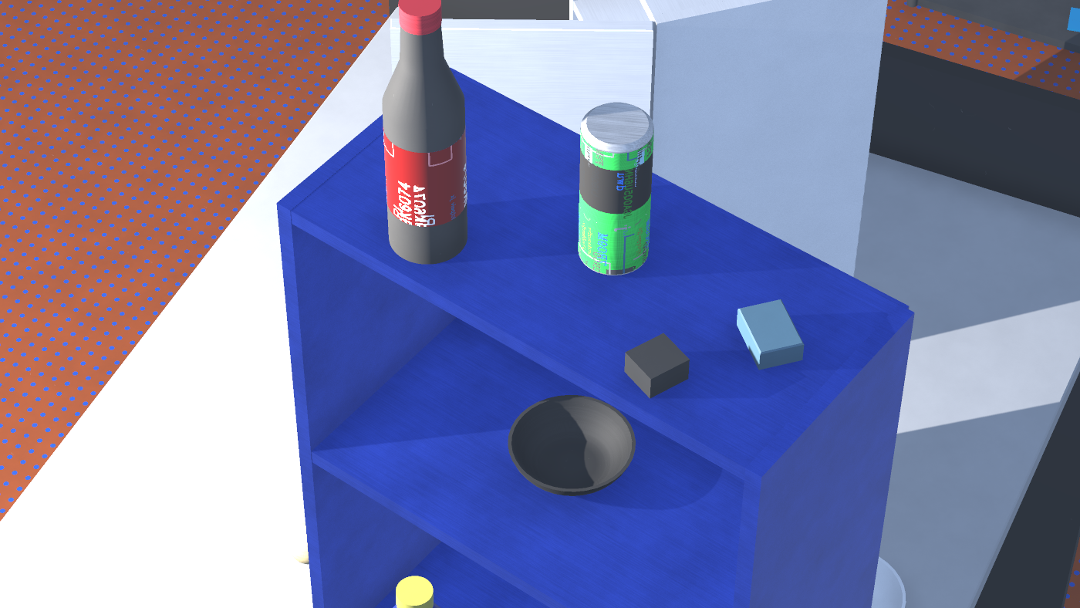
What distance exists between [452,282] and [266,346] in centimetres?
77.6

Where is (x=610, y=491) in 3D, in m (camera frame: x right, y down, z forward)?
(0.059, 0.156, 2.305)

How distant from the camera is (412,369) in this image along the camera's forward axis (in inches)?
94.47

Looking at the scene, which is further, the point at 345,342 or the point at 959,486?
the point at 959,486

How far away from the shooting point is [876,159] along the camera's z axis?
3.016 metres

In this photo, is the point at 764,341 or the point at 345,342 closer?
the point at 764,341

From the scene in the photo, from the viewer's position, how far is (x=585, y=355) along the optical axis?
2.027m

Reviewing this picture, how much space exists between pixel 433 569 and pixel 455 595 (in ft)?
0.120

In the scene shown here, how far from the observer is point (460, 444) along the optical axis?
2341 mm

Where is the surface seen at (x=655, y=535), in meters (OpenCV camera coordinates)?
(0.094, 0.189, 2.274)

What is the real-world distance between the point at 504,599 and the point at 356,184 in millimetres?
577

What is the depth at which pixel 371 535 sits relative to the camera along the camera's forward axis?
250.1 cm

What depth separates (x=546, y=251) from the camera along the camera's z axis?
2101 millimetres

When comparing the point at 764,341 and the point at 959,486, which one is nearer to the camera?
the point at 764,341

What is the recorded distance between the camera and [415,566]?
2.608 metres

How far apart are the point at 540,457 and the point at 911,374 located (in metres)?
0.605

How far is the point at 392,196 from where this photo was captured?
6.749 feet
